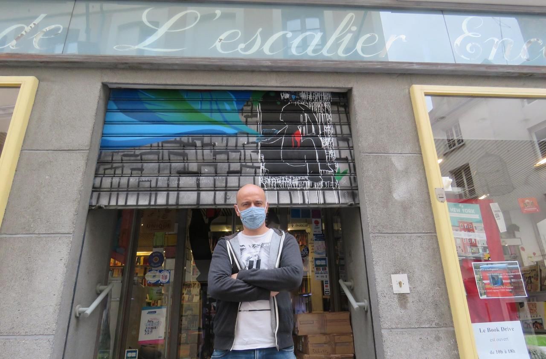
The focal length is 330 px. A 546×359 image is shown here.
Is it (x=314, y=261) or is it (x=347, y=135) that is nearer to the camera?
(x=347, y=135)

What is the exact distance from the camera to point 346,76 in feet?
13.0

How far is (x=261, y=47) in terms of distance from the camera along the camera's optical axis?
4047 mm

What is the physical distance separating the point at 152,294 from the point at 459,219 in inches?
171

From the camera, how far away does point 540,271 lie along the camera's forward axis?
3475mm

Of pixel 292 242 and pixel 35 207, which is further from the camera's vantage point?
pixel 35 207

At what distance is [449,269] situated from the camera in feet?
10.3

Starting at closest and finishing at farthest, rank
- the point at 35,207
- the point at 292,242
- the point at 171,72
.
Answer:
the point at 292,242
the point at 35,207
the point at 171,72

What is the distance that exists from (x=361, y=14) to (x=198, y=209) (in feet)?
12.5

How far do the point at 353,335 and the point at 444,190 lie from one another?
2083mm

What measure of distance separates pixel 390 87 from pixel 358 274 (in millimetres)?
2172

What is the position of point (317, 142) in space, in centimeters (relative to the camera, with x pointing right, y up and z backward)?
(51, 43, -387)

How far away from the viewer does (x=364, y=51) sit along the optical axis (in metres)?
4.09

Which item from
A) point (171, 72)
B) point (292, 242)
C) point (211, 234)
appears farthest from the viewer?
point (211, 234)

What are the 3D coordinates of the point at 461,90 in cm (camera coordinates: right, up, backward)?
(218, 103, -386)

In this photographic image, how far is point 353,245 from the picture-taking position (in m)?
3.79

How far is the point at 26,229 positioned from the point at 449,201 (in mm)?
4160

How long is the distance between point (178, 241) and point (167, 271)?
487 millimetres

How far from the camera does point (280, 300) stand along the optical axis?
2369 millimetres

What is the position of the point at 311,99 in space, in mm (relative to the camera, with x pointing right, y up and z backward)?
(465, 971, -4059)

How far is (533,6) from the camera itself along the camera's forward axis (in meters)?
4.47

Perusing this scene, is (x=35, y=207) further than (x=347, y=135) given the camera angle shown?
No

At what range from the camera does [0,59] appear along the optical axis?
362 centimetres
